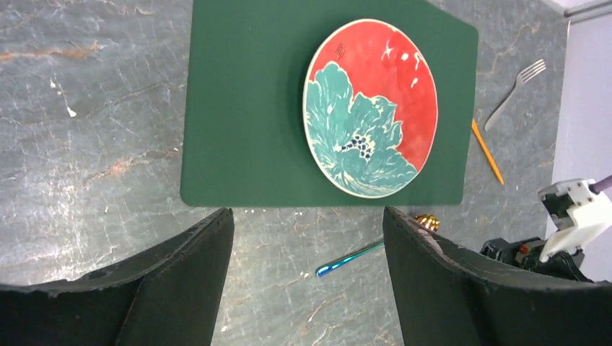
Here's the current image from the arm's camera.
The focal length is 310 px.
How much farther forward along the tool axis is the rainbow-tinted spoon at pixel (328,267) than the fingertips? Answer in a sentence.
Answer:
Along the tool axis, the rainbow-tinted spoon at pixel (328,267) sits beyond the tool tip by 8.1 centimeters.
fingertips—the placemat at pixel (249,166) distance? Answer in a sentence.
Answer:
The Euclidean distance from the gripper fingertips to the placemat is 20.0 centimeters.
Lateral shift needed to align the end effector with the rainbow-tinted spoon at pixel (328,267)? Answer in a sentence.
Answer:
I need to move sideways to line up with the rainbow-tinted spoon at pixel (328,267), and the move is 2.4 centimeters right.
